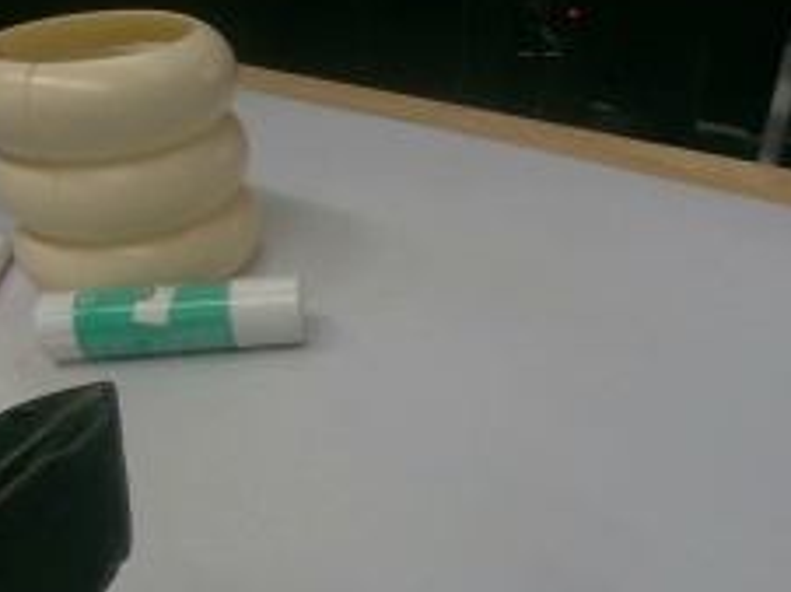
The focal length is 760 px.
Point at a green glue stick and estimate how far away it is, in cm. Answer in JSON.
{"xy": [243, 313], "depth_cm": 27.8}
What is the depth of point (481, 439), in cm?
24.8
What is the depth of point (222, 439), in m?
0.252
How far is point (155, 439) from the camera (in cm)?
25.3
